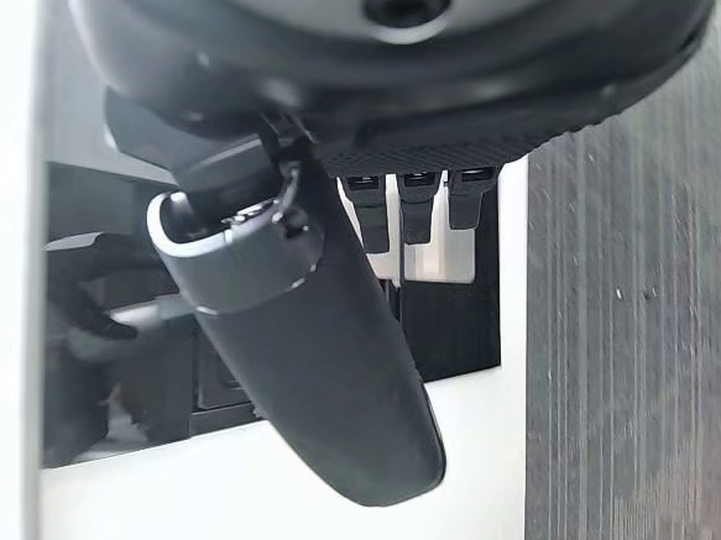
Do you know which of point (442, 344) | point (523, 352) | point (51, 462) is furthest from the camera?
point (523, 352)

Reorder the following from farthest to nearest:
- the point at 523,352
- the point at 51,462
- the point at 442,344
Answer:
1. the point at 523,352
2. the point at 442,344
3. the point at 51,462

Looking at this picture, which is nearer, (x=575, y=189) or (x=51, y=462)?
(x=51, y=462)

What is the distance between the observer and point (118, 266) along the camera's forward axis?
26.8cm

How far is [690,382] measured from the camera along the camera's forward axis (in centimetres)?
52.2

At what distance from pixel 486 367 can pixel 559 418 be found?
0.201 meters

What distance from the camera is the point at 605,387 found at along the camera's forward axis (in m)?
0.603

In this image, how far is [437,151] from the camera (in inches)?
2.86

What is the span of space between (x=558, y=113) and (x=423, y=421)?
2.85 inches

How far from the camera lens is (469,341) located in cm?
54.5

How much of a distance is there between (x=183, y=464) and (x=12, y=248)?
0.637 ft

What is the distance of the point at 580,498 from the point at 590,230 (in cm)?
45.4

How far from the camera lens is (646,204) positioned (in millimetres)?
585

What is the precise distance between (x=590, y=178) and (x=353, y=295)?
0.728 meters

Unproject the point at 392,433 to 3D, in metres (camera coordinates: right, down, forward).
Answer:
(0.007, 0.038, 0.085)

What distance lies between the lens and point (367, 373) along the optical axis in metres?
0.075

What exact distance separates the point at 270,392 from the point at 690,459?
0.700 metres

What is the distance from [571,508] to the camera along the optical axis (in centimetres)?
62.2

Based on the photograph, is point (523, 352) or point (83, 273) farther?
point (523, 352)

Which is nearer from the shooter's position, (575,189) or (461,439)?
(461,439)

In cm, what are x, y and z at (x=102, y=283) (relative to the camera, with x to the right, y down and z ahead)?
(-18.0, 0.9, 26.3)

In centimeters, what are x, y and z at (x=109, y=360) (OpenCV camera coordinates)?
(-17.8, 6.4, 26.7)

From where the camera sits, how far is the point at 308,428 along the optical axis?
79mm
